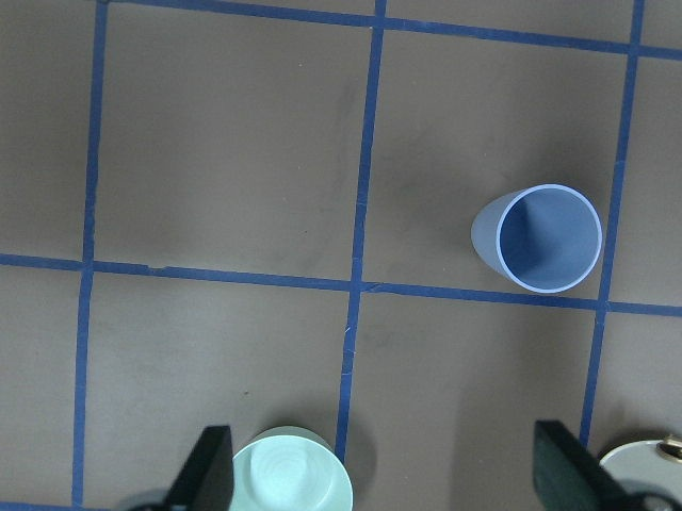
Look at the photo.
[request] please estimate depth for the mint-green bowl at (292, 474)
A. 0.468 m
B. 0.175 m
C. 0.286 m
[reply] A
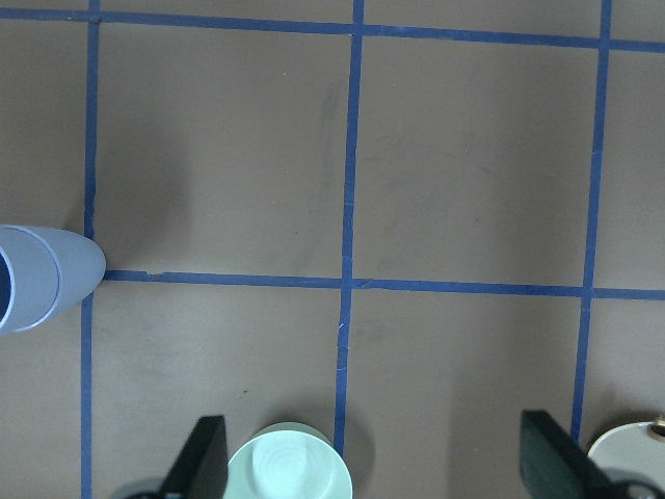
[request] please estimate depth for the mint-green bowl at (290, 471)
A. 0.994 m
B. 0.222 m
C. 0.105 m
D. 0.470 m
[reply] D
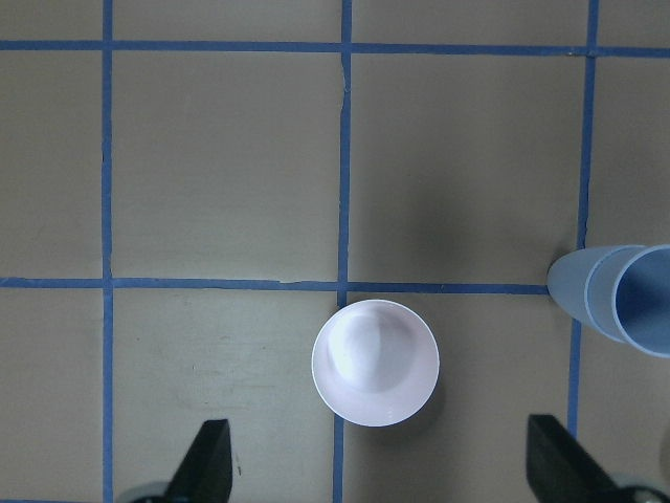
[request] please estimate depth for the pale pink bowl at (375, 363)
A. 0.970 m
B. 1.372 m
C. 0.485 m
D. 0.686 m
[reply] C
